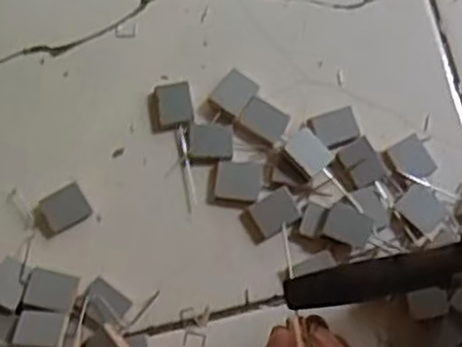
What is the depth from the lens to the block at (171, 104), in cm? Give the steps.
Edge pixels: (171, 82), (171, 132)
Physical size parallel to the image plane ~ 2.7 cm
Size in pixels = 132 - 82 = 50 px
Focal length ~ 730 px
Depth = focal length * physical size / size in pixels = 730 * 2.7 / 50 = 39.4 cm
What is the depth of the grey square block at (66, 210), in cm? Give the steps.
Edge pixels: (34, 226), (86, 197)
Physical size parallel to the image plane ~ 3.2 cm
Size in pixels = sqrt((86 - 34)**2 + (226 - 197)**2) = 60 px
Depth = focal length * physical size / size in pixels = 730 * 3.2 / 60 = 38.9 cm
